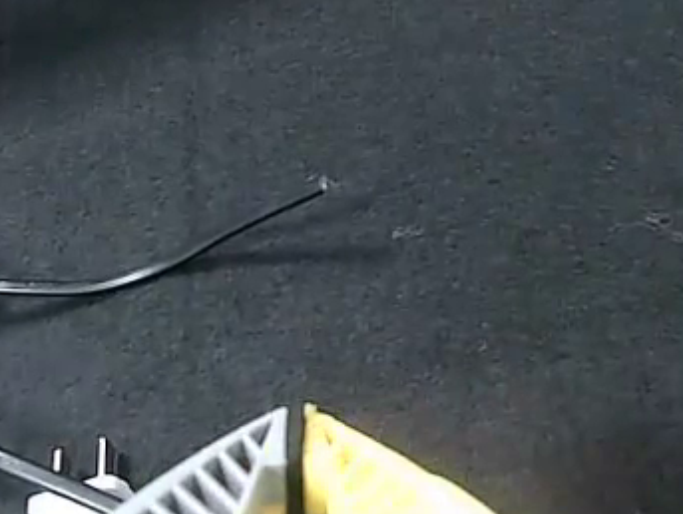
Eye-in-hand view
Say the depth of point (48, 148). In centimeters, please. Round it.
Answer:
33
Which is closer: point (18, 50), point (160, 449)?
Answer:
point (160, 449)
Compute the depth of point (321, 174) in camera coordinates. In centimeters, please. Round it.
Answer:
28
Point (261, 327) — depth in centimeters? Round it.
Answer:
25
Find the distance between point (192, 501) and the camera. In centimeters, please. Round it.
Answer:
11
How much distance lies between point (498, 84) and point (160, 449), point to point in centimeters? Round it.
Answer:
14
